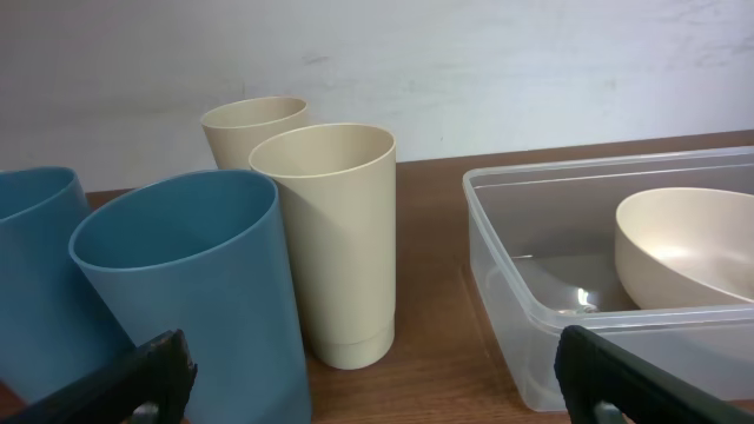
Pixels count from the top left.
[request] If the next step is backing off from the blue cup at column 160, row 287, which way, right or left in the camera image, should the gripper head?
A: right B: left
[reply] A
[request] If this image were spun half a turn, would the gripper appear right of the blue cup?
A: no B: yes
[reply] A
